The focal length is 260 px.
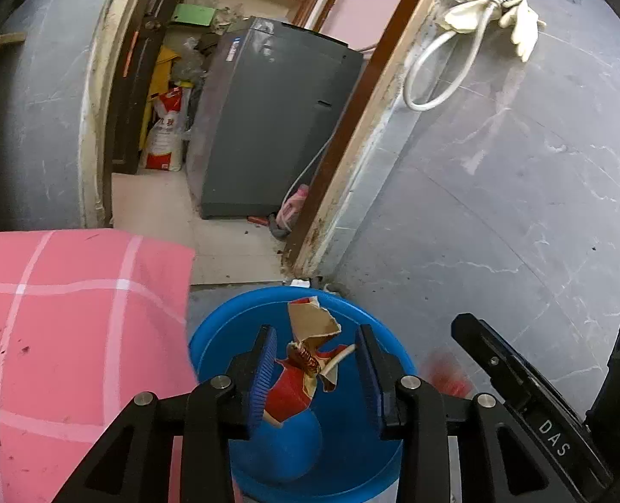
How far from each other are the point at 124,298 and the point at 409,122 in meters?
0.780

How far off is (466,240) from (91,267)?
2.229ft

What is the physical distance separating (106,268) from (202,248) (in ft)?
2.674

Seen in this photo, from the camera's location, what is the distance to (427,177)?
651mm

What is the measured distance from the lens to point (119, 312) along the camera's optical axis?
0.427ft

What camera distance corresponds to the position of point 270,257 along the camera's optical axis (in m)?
1.022

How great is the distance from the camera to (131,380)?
0.104m

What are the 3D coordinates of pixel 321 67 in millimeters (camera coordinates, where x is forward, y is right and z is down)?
(806, 39, -690)

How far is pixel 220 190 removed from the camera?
0.994 m

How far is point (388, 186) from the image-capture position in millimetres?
774

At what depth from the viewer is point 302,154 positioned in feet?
3.424

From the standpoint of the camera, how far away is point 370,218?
2.763 feet

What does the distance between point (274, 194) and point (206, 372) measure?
3.154 ft

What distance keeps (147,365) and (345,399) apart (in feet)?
1.118

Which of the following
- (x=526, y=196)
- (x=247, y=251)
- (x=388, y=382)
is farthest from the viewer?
(x=247, y=251)

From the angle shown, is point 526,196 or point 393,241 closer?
point 526,196

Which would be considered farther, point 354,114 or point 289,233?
point 289,233

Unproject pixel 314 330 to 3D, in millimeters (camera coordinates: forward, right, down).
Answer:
(123, 2, 38)

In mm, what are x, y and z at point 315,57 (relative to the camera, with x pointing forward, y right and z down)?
(770, 16, -709)

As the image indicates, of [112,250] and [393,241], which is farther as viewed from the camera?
[393,241]

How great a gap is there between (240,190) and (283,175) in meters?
0.189

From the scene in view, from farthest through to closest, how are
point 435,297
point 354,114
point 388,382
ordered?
point 354,114 > point 435,297 > point 388,382

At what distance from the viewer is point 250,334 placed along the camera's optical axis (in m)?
0.324
